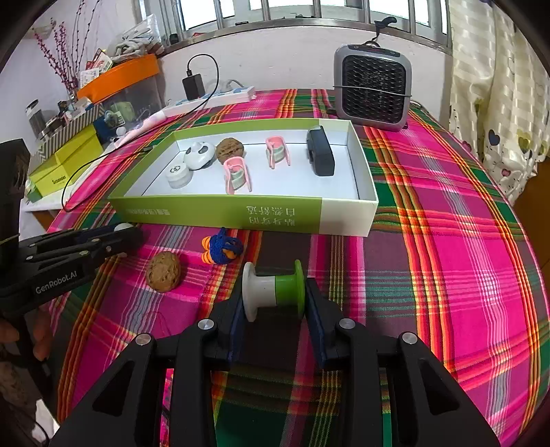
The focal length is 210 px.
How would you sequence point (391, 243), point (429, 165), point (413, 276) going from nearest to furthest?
point (413, 276)
point (391, 243)
point (429, 165)

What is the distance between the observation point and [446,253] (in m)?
0.13

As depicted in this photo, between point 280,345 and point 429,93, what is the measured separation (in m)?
0.73

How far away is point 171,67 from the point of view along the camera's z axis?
47.7 cm

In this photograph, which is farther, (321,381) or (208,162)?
(208,162)

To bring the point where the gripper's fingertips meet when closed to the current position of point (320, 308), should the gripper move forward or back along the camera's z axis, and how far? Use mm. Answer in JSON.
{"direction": "back", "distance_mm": 42}

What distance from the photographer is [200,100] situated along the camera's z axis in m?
0.42

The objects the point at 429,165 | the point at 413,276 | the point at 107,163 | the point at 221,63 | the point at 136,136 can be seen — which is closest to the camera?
the point at 413,276

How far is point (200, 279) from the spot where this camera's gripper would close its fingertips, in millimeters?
54

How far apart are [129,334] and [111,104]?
0.64 metres

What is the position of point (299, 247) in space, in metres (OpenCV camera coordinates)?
(0.018, 0.012, 0.150)

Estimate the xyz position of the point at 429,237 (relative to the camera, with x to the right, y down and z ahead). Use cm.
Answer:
(13.0, 0.5, 14.1)

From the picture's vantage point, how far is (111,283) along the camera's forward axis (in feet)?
0.47

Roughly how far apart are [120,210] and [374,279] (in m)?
0.23

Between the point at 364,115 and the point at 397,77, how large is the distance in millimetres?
82

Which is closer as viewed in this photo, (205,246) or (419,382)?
(419,382)

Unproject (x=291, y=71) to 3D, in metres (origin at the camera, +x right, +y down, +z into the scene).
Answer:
(0.050, -0.452, 0.473)

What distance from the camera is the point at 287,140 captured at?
0.805ft

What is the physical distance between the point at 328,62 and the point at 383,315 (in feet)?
2.02

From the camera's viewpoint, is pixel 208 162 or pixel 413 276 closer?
pixel 413 276

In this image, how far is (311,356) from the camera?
0.10 meters

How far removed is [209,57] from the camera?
1.496 ft

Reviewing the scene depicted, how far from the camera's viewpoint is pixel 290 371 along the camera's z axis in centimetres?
9.7

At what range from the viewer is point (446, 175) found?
7.54 inches

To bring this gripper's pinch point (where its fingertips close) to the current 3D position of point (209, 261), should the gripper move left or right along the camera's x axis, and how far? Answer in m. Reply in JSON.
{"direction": "left", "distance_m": 0.047}

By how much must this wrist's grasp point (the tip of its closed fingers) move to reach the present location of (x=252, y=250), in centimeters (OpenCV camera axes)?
(-1.6, -2.2, 2.4)

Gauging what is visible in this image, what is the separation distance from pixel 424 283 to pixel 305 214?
10.0cm
